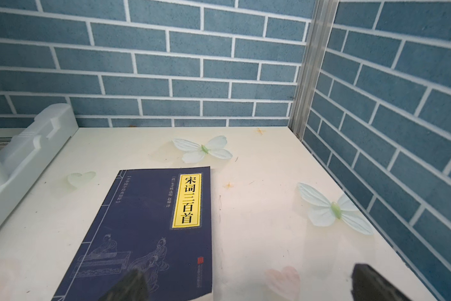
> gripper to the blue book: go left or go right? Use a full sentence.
Relative to the gripper, the blue book is on the left.
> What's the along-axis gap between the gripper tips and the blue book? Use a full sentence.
Looking down the gripper's axis, the fingertips are behind the blue book by 118 millimetres.
